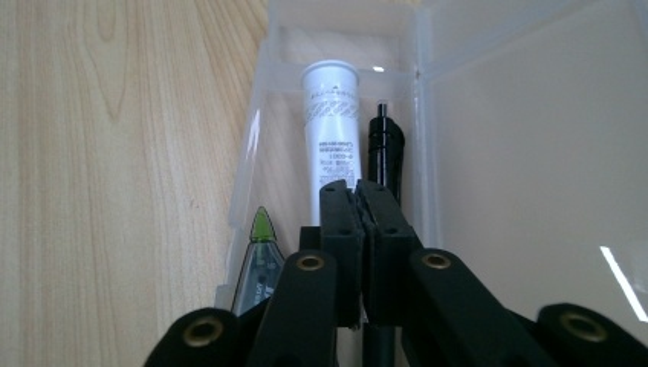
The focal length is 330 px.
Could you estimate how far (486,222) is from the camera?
5.67 inches

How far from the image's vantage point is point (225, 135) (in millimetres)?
154

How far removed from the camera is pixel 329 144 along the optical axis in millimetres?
108

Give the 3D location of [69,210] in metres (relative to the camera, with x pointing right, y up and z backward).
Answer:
(-0.107, -0.011, -0.139)

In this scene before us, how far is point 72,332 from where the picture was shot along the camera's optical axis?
0.405 feet

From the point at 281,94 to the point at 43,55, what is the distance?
122 mm

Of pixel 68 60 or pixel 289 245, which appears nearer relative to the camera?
pixel 289 245

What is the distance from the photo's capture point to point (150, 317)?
12.6cm

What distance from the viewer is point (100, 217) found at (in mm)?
139

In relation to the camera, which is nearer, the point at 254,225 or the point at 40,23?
the point at 254,225

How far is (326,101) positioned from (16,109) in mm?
147

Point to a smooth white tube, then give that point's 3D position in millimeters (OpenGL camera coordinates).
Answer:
(330, 121), at (3, 24, -129)

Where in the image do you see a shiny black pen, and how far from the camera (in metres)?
(387, 150), 0.143 metres

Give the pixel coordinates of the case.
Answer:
(489,115)

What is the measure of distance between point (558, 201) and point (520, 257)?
0.111ft

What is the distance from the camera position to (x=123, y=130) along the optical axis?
0.502ft

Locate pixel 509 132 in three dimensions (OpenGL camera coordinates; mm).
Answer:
(90, 25, -160)

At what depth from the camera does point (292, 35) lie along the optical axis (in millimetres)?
176

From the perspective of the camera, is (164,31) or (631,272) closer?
(631,272)

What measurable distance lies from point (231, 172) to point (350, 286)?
8.9cm
